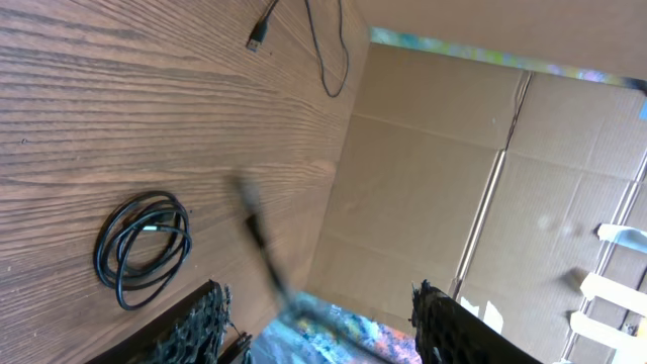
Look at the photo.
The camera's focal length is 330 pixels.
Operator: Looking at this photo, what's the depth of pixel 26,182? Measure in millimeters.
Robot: 223
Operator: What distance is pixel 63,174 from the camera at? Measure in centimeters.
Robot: 24.4
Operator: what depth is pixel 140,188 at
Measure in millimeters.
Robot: 318
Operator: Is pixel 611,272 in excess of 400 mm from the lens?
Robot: yes
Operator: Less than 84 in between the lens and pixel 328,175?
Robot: yes
